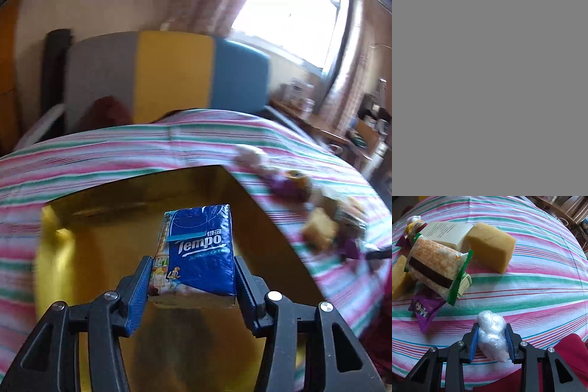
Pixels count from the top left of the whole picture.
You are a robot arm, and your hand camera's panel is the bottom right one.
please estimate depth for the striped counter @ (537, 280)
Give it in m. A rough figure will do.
about 0.16 metres
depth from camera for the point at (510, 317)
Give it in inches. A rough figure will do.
about 5 inches
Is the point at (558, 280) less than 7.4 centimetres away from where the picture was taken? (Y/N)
N
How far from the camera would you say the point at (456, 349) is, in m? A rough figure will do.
about 0.06 metres
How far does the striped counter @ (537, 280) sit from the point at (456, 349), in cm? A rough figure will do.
about 17 centimetres
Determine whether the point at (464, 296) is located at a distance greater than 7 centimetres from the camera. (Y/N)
Y
